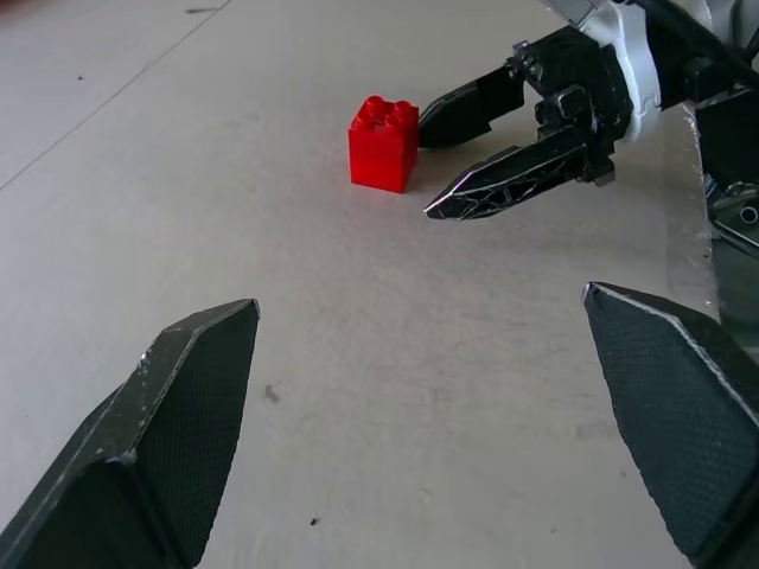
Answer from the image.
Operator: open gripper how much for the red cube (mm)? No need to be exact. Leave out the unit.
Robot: 40
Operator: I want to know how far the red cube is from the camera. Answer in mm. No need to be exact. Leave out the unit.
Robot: 249
